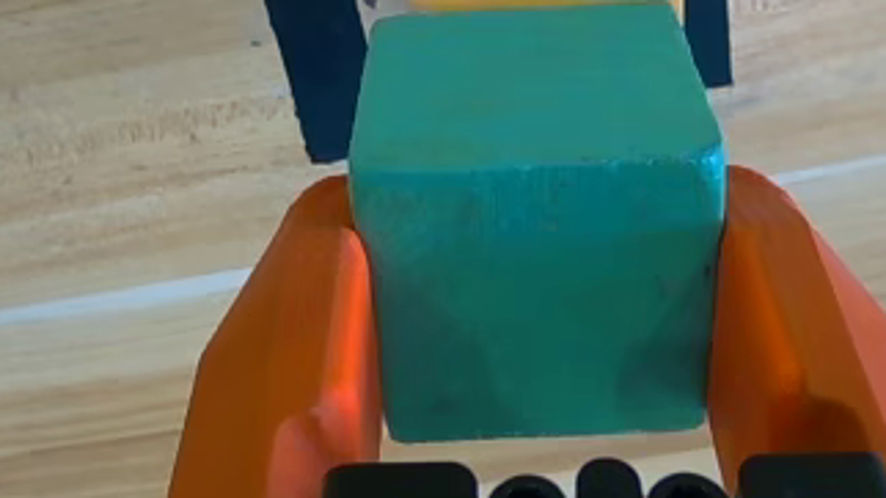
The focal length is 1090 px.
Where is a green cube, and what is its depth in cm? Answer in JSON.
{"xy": [535, 155], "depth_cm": 12.4}
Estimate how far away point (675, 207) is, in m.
0.125
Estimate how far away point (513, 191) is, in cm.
12.4
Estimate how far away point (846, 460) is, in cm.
8.4
